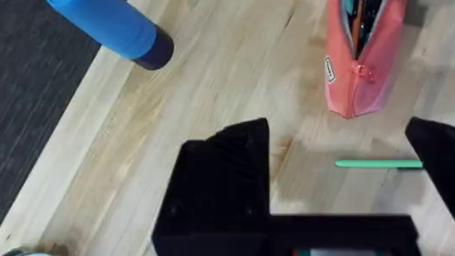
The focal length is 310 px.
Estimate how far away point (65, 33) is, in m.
1.744
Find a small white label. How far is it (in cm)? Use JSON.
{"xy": [331, 78], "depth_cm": 43.1}
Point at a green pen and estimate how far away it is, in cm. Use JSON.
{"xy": [348, 164], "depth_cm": 44.2}
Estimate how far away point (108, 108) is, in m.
0.558
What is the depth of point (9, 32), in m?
1.850
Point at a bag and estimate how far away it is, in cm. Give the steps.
Pixel: (358, 75)
Edges: (327, 32), (400, 36)
Apparent span = √((400 − 327)² + (36 − 32)²) = 73 px
Actual span ≈ 9.7 cm
Distance from the camera = focal length × actual span / apparent span = 310 × 9.7 / 73 = 41.2 cm
